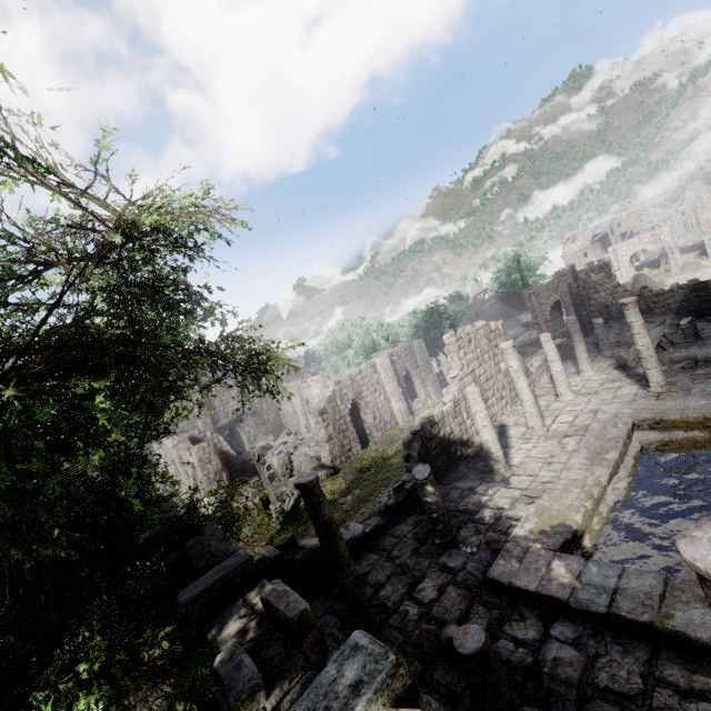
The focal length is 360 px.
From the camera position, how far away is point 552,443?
13.6 m

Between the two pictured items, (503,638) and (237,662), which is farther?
(503,638)

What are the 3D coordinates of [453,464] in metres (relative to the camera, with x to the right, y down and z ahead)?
(4.13, 4.60, 14.94)

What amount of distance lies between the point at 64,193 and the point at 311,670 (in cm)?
407

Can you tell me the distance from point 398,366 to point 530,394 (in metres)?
16.9

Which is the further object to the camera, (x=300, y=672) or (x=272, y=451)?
(x=272, y=451)

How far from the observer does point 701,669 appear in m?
5.32

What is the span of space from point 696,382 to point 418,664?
14760 mm

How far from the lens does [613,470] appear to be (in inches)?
415

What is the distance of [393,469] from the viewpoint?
21.5m

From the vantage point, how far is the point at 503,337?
761 inches

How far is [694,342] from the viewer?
59.3 ft

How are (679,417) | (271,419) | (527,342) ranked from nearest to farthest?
(679,417) < (527,342) < (271,419)

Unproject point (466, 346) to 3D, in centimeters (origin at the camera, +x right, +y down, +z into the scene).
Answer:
(534, -46, 1717)

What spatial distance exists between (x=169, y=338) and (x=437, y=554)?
31.5 feet

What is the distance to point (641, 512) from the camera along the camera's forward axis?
9.21 metres

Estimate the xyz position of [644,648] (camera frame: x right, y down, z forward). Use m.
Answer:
(4.80, 4.85, 5.89)

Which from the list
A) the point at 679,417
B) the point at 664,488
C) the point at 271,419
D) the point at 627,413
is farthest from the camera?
the point at 271,419

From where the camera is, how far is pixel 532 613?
7.31 m

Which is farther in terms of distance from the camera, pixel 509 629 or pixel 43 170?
pixel 509 629

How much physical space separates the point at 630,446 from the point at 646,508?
3.22 meters

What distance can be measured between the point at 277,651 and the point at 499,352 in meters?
18.2

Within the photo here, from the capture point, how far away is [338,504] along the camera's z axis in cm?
1980
